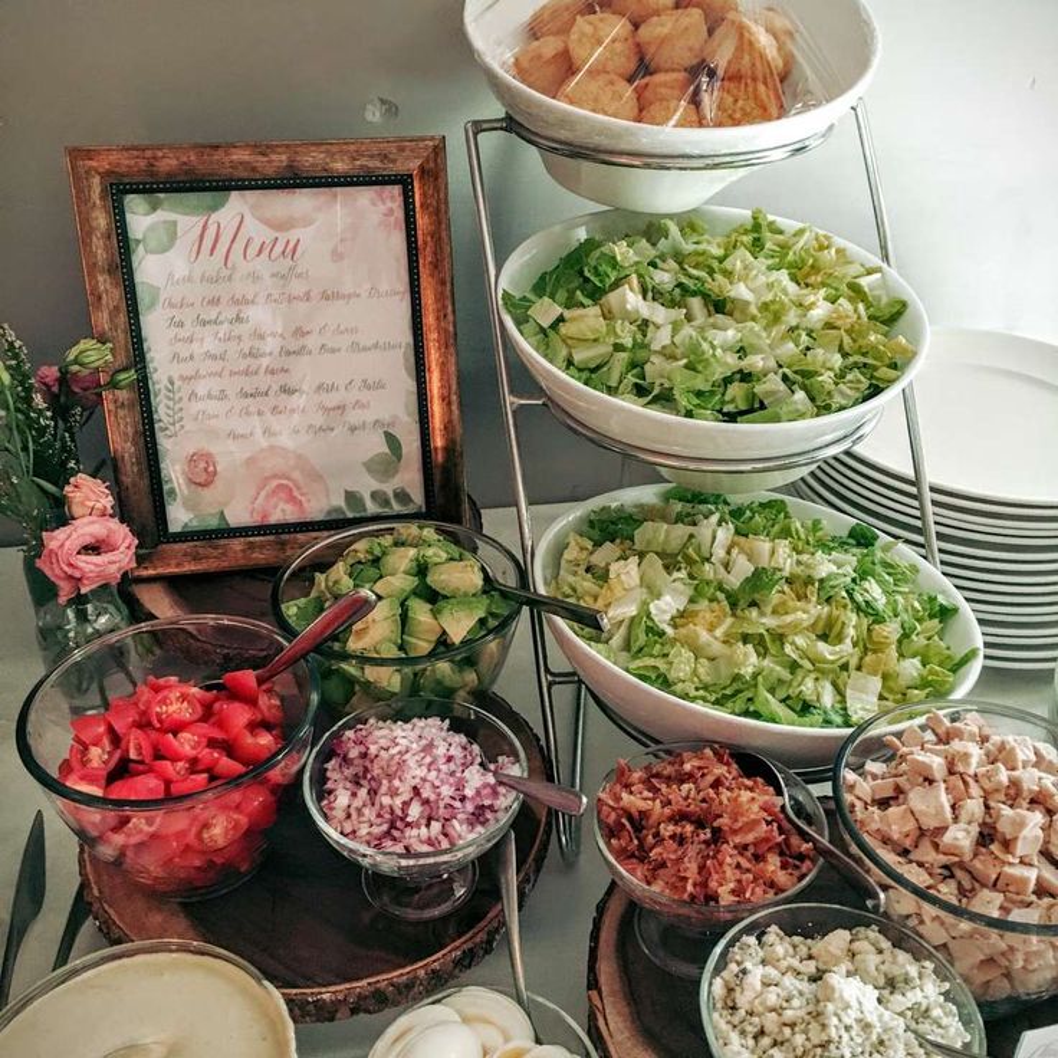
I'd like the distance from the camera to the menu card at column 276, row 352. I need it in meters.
I'd say 1.289 m.
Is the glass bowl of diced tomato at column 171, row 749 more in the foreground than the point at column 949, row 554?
Yes
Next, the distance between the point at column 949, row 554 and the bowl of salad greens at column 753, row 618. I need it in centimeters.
Looks like 21.4 cm.
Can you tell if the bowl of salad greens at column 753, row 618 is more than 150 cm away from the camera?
No
